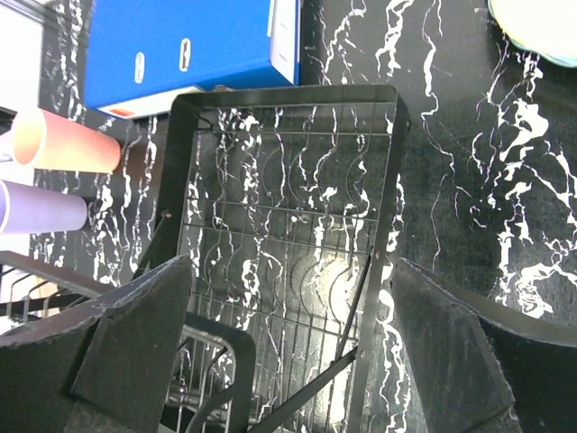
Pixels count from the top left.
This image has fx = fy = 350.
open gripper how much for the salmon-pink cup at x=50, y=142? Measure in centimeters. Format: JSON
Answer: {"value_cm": 7.4}
